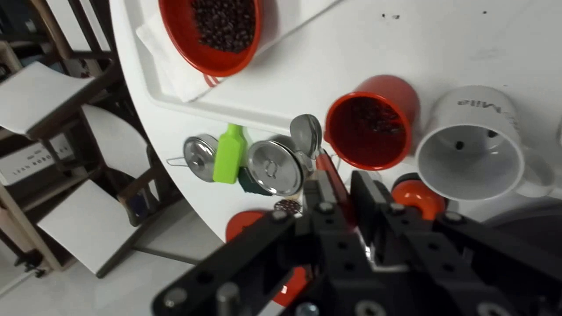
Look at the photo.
Seen from the camera, the spoon near (329,169) lies at a depth of 177 millimeters.
Of the two, the point at (57,93) and the white mug near (483,115), the one nearest the camera is the white mug near (483,115).
The depth of the point at (225,141) is 530 millimeters.
The camera is separated from the point at (349,171) by 468 millimeters.
The distance separating the white mug near (483,115) and the point at (505,154) is roughly 68 millimeters.
